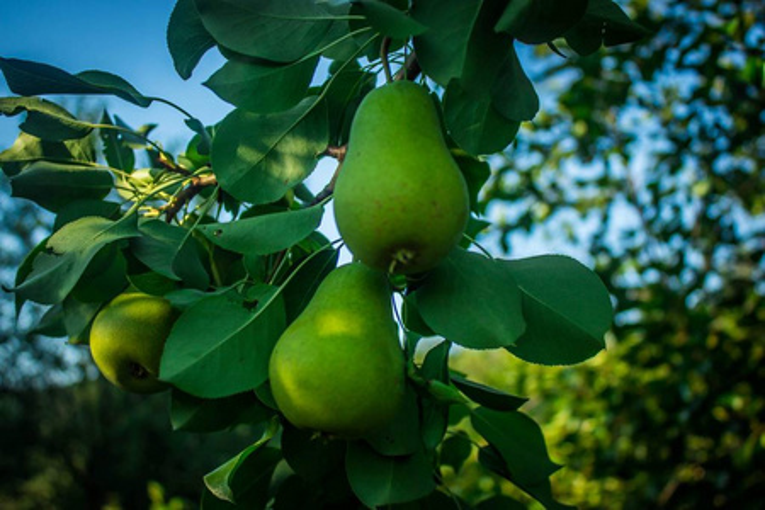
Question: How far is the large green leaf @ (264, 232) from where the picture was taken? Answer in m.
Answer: around 0.492 m

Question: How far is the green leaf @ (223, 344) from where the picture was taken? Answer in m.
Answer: around 0.469 m

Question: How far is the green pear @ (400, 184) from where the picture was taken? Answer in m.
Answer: around 0.421 m

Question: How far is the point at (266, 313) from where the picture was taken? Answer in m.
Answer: around 0.494 m

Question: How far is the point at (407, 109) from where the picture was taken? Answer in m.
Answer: around 0.476 m

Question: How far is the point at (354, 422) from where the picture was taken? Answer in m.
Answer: around 0.435 m

